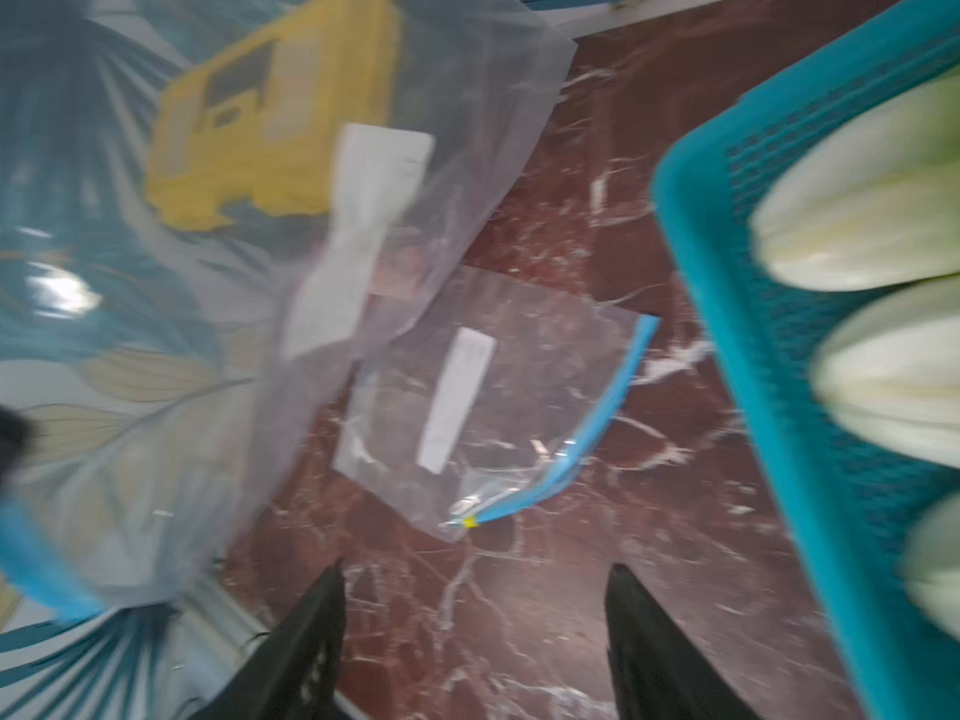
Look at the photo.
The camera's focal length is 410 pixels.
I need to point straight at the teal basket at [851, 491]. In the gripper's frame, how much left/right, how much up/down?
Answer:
right: 25.1 cm, then down: 10.8 cm
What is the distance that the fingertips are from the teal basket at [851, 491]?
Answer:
30.8 cm
